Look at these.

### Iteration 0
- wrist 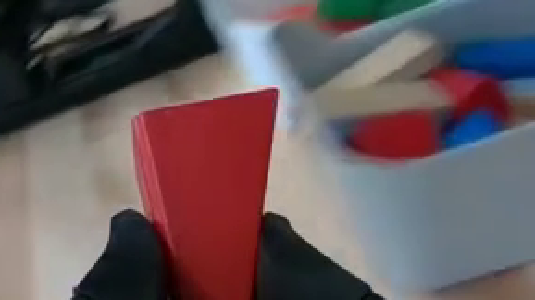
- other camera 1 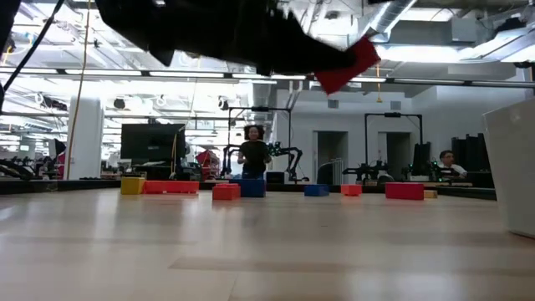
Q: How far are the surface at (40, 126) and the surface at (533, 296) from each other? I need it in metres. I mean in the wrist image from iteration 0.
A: 0.348

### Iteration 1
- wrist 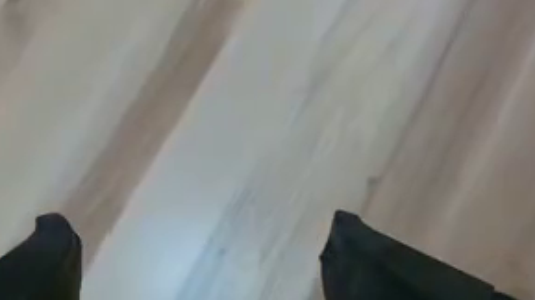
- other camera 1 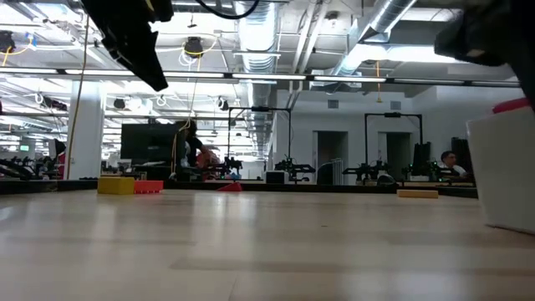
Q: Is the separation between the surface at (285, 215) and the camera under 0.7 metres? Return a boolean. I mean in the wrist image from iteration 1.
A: True
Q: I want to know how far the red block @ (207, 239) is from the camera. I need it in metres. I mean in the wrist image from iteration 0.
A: 0.093
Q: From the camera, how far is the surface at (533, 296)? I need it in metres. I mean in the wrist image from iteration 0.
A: 0.267
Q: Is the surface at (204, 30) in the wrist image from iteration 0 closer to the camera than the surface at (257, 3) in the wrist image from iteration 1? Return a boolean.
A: False
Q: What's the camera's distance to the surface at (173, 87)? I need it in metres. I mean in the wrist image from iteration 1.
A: 0.309
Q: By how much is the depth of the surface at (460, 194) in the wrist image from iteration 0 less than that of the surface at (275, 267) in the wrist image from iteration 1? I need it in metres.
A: 0.042
